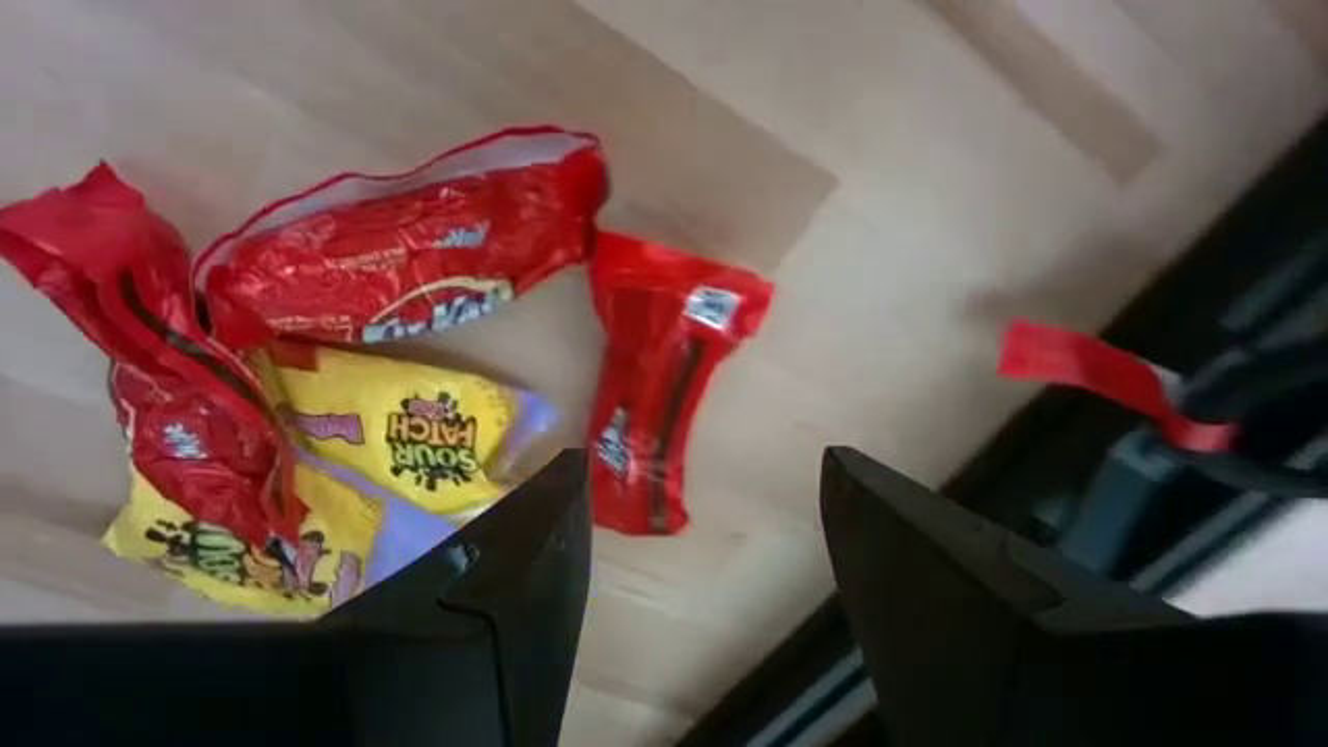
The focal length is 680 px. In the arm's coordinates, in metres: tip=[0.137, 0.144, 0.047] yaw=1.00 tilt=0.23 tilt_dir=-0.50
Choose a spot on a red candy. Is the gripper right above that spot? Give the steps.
Red candy: pixel (662, 384)
Going straight down, the gripper lands at: (709, 359)
Error right in the picture ≈ -0.010 m
Error up in the picture ≈ -0.005 m
Picture right, in the arm's axes = (cos(yaw), sin(yaw)) = (cos(1.00), sin(1.00)) = (0.540, 0.841)
Picture up, in the arm's axes = (-sin(yaw), cos(yaw)) = (-0.841, 0.540)
Move = error right × picture right + error up × picture up = -0.010 × (0.540, 0.841) + (-0.005) × (-0.841, 0.540) = (-0.001, -0.011) m
Goal = tip + move = (0.137, 0.144) + (-0.001, -0.011) = (0.136, 0.133) m
Distance to move = √((-0.001)² + (-0.011)²) = 0.011 m
Lined up (within 0.02 m)? 0.011 < 0.02, so yes
